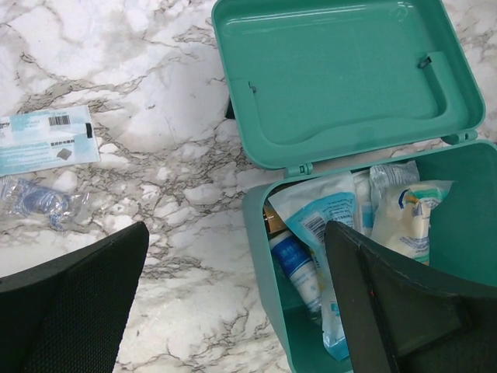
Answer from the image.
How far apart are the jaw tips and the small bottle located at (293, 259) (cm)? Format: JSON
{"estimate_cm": 17.5}

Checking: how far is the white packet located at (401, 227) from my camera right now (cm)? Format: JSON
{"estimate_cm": 27.0}

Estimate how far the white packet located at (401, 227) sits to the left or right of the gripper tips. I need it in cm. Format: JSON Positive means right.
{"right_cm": 14.1}

